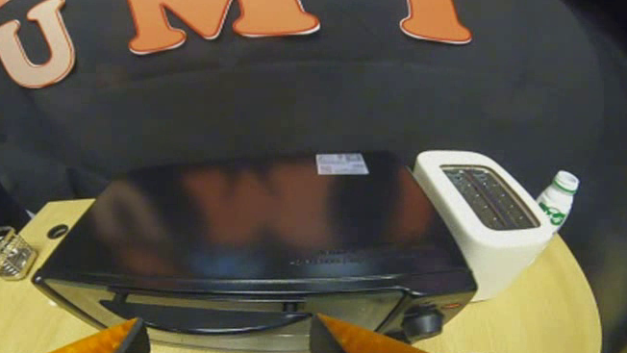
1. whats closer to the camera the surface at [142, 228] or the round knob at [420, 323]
Closer: the round knob at [420, 323]
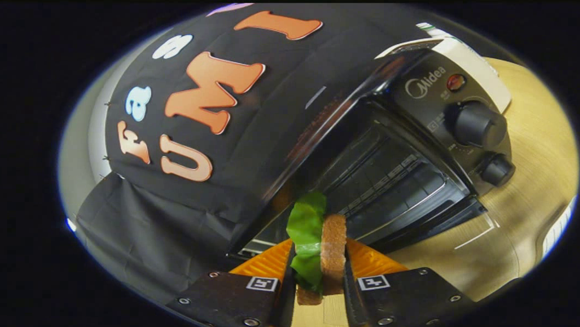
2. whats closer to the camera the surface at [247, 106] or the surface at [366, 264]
Closer: the surface at [366, 264]
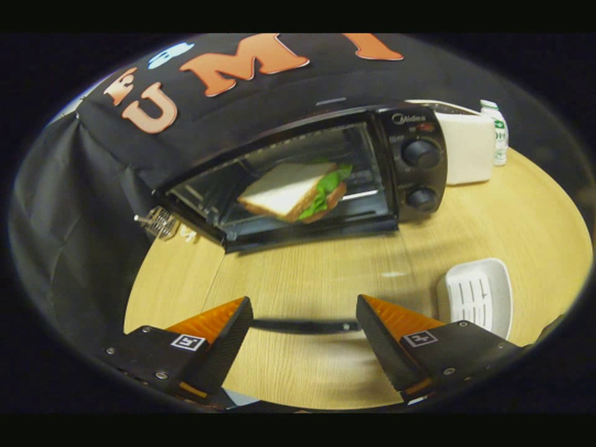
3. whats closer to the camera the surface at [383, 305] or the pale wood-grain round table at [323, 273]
Closer: the surface at [383, 305]
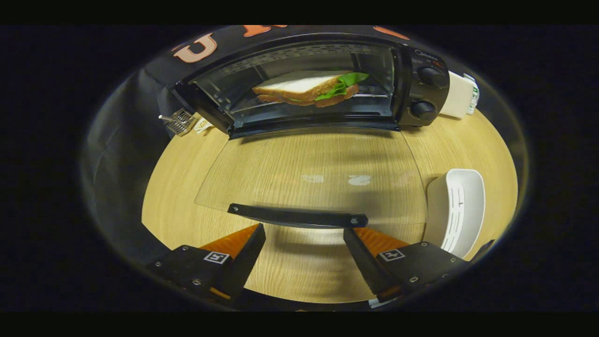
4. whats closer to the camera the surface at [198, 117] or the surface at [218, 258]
Closer: the surface at [218, 258]
